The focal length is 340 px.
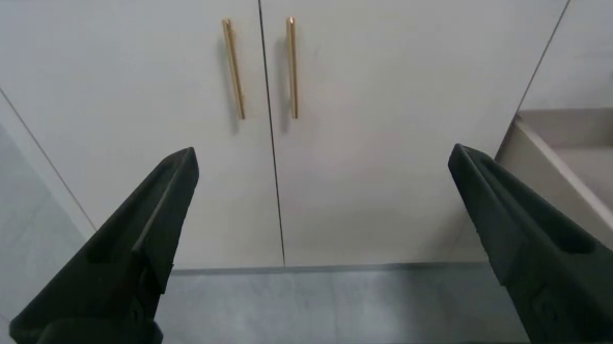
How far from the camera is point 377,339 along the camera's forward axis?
0.806m

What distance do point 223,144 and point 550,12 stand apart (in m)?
0.507

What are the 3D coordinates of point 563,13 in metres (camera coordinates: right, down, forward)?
(0.339, -0.209, 0.451)

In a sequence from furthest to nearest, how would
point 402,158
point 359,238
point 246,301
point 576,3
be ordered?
point 246,301, point 359,238, point 402,158, point 576,3

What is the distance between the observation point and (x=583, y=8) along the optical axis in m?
0.447

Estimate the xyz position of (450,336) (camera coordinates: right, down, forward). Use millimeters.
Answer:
(345, 397, 815)

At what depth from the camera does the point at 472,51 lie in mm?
478

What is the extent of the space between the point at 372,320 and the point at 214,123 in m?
0.628

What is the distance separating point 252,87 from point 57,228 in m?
0.505

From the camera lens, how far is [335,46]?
1.524ft

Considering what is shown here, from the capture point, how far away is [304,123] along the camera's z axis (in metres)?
0.550

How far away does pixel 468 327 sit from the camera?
0.836 metres

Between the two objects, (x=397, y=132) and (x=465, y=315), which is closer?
(x=397, y=132)

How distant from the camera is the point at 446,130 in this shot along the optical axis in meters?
0.569

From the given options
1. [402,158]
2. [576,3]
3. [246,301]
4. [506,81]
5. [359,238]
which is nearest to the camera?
[576,3]

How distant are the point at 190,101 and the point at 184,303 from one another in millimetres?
598

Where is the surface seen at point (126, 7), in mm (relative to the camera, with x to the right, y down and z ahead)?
(-229, -208, 420)

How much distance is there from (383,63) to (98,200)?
1.935 feet

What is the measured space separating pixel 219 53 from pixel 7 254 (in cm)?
49.2

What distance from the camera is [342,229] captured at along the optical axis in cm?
74.2

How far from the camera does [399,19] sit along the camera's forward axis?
1.457 feet

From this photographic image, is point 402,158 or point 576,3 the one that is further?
point 402,158

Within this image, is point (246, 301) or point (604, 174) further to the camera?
point (246, 301)
